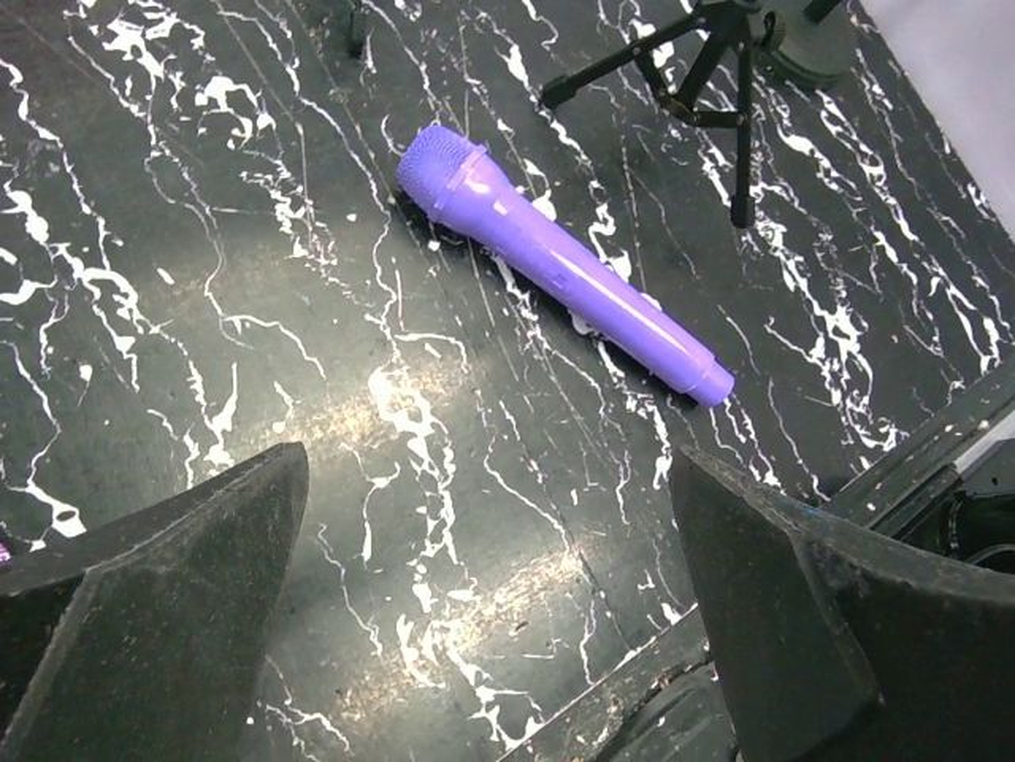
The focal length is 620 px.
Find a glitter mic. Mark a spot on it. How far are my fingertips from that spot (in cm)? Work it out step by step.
Where the fingertips would meet: pixel (488, 462), depth ≈ 14.9 cm
Glitter mic: pixel (449, 175), depth ≈ 32.8 cm
Forward = object depth − fingertip depth = 32.8 − 14.9 = 17.9 cm
Right of the fingertips ≈ -2.3 cm
Down from the fingertips ≈ -12.9 cm
Distance = √(forward² + right² + down²) = √(17.9² + (-2.3)² + (-12.9)²) = 22.2 cm
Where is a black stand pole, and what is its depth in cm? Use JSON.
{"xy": [735, 27], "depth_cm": 35.0}
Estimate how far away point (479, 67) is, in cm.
40.9
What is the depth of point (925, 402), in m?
0.462
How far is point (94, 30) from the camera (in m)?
0.332
